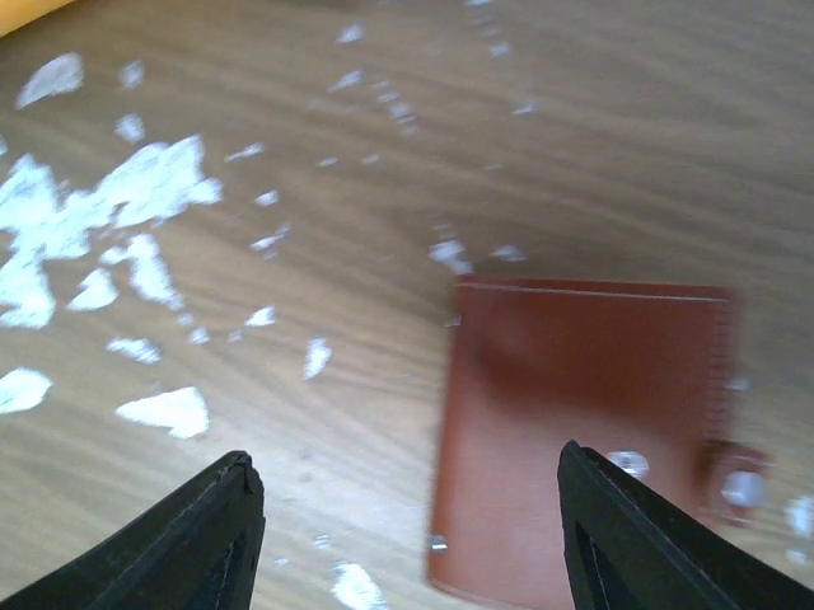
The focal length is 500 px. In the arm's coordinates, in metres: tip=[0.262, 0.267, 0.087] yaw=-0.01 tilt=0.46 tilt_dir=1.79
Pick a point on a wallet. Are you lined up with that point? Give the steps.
Wallet: at (614, 367)
Where the gripper would land: (436, 399)
Offset right in the image ≈ 0.053 m
Offset up in the image ≈ 0.015 m
Image right, in the arm's axes = (cos(yaw), sin(yaw)) = (cos(-0.01), sin(-0.01)) = (1.000, -0.010)
Image up, in the arm's axes = (-sin(yaw), cos(yaw)) = (0.010, 1.000)
Move = offset right · image right + offset up · image up = 0.053 · (1.000, -0.010) + 0.015 · (0.010, 1.000) = (0.053, 0.014) m
New position = tip + move = (0.262, 0.267) + (0.053, 0.014) = (0.315, 0.281) m
Distance to move = √(0.053² + 0.014²) = 0.055 m
Lined up (within 0.02 m)? 0.055 ≥ 0.02, so no
